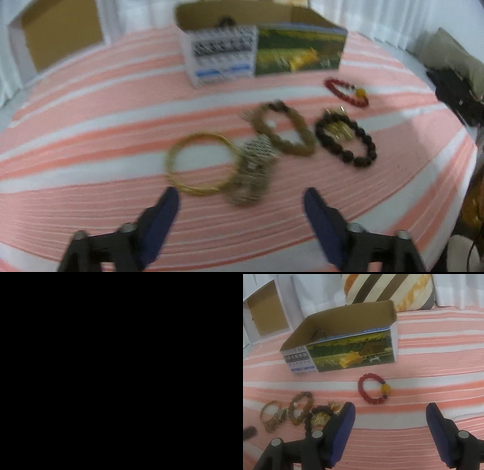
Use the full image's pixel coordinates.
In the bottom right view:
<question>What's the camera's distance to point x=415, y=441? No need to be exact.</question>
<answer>174 mm</answer>
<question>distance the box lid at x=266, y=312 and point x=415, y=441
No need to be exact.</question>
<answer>966 mm</answer>
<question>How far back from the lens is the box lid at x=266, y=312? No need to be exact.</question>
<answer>714 mm</answer>
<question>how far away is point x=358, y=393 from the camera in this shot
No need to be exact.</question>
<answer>270 mm</answer>
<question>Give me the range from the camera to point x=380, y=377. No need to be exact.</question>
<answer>286 mm</answer>
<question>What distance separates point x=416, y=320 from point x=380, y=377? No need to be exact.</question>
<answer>297 mm</answer>
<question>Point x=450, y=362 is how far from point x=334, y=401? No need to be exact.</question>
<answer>240 mm</answer>
